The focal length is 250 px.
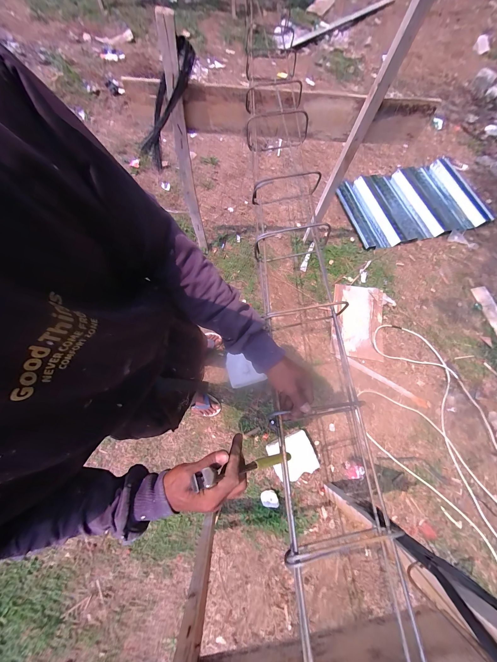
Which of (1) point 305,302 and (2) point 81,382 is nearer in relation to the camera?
(2) point 81,382

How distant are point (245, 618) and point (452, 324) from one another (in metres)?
1.878

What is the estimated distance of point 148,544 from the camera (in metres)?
1.075

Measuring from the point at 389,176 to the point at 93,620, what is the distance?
322.4 centimetres

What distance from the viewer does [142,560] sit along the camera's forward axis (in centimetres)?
106.6

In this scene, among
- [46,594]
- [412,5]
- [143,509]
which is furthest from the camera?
[46,594]

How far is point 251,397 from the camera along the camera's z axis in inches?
52.96

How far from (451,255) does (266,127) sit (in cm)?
157.9

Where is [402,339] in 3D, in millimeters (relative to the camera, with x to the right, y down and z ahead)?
(935, 53, 1495)

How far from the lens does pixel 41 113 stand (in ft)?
0.670

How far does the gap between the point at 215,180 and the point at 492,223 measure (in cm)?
213.3

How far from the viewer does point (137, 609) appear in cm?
101.4

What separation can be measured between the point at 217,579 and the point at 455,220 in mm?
2661

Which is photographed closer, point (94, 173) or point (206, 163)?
point (94, 173)

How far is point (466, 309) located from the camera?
160.5cm

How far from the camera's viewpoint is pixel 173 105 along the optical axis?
0.980 m

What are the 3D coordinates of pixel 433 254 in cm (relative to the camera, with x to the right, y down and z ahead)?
(132.6, -54.9, 175.7)

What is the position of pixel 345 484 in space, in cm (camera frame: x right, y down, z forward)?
(48.2, 76.3, 121.8)

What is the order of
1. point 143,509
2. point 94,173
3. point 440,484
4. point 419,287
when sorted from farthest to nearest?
point 419,287 > point 440,484 > point 143,509 > point 94,173

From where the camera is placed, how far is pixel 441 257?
1.760m

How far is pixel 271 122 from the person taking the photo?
1.070 meters

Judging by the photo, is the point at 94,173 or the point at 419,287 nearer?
the point at 94,173

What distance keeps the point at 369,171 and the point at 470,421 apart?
77.58 inches
